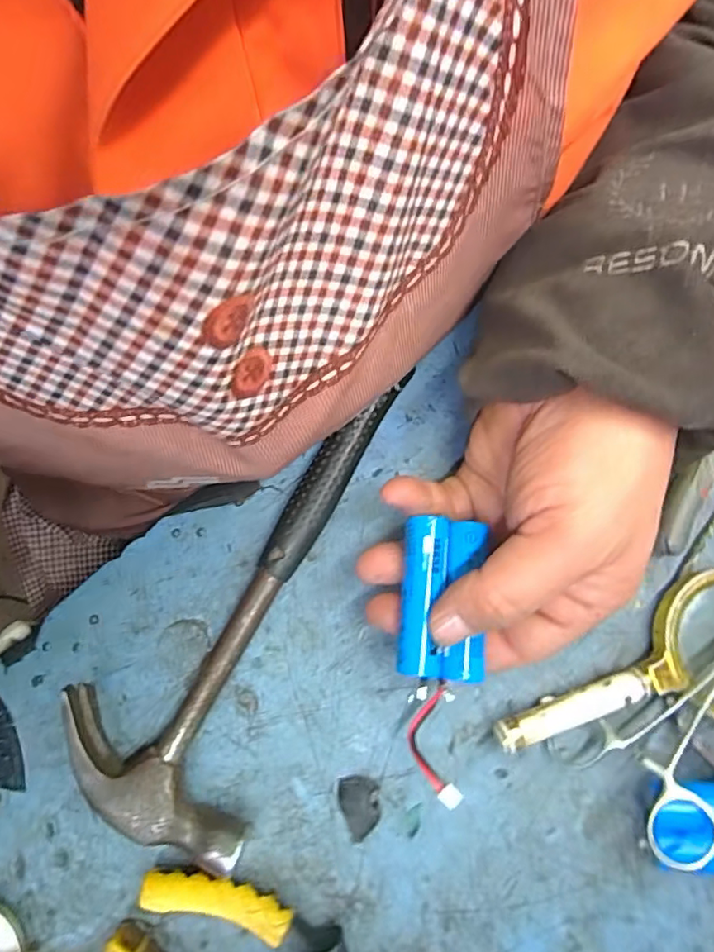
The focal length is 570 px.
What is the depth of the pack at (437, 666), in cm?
24.0
